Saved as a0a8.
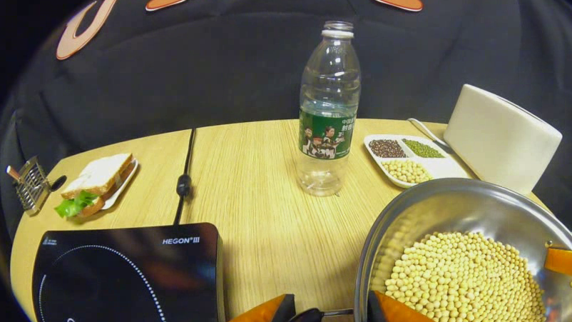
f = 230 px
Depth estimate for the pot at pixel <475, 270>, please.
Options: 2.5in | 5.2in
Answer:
5.2in
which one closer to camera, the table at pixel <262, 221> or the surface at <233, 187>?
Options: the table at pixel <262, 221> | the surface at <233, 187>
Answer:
the table at pixel <262, 221>
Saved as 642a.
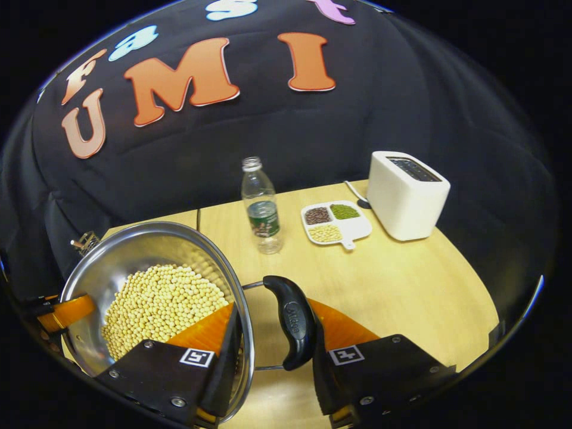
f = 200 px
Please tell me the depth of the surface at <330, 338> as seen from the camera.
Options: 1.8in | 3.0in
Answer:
3.0in
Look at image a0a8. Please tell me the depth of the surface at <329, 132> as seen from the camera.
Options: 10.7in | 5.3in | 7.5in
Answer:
7.5in
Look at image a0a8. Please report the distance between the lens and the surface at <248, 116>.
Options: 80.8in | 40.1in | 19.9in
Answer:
19.9in
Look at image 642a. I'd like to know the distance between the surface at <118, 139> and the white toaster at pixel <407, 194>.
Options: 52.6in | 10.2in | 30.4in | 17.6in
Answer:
30.4in
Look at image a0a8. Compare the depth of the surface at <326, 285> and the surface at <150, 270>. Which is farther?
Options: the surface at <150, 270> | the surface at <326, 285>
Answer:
the surface at <326, 285>
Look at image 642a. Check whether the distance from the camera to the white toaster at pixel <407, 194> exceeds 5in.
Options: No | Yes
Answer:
Yes
